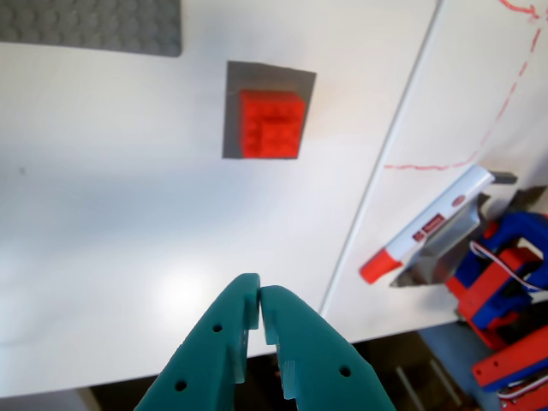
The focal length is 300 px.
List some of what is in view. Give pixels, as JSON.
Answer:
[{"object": "red Lego brick", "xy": [271, 124]}]

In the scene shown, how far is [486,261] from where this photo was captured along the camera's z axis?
28.7 cm

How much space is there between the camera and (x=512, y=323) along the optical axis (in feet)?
0.93

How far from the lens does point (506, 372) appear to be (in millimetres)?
248
